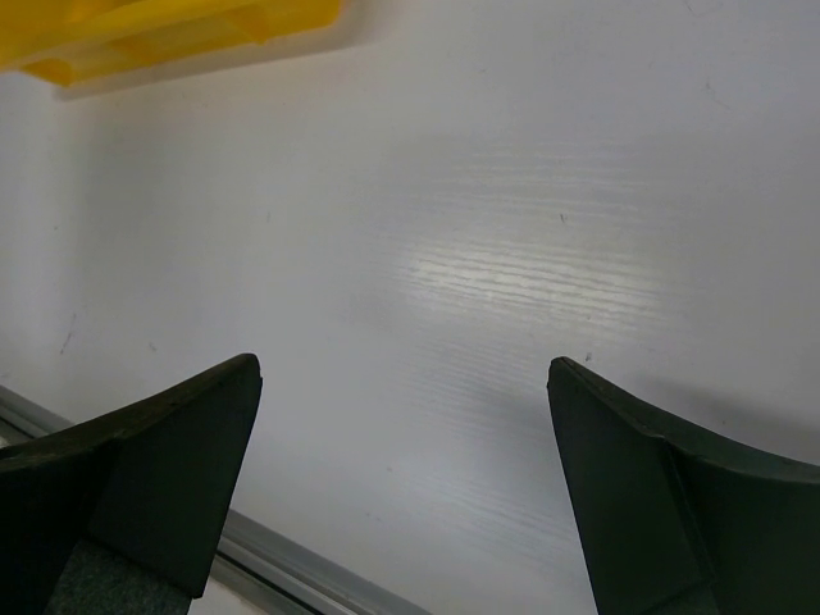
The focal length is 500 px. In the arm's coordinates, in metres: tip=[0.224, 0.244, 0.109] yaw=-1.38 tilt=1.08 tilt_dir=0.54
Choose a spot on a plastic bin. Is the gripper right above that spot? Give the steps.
Plastic bin: pixel (64, 41)
Going straight down, the gripper lands at: (518, 365)
Gap right in the picture ≈ -0.297 m
Gap up in the picture ≈ 0.219 m
Picture right, in the arm's axes = (cos(yaw), sin(yaw)) = (cos(-1.38), sin(-1.38)) = (0.190, -0.982)
Picture up, in the arm's axes = (-sin(yaw), cos(yaw)) = (0.982, 0.190)
Move = gap right · picture right + gap up · picture up = -0.297 · (0.190, -0.982) + 0.219 · (0.982, 0.190) = (0.159, 0.333) m
Target = tip + move = (0.224, 0.244) + (0.159, 0.333) = (0.383, 0.577) m
Distance to move = √(0.159² + 0.333²) = 0.369 m
Lined up (within 0.02 m)? 0.369 ≥ 0.02, so no
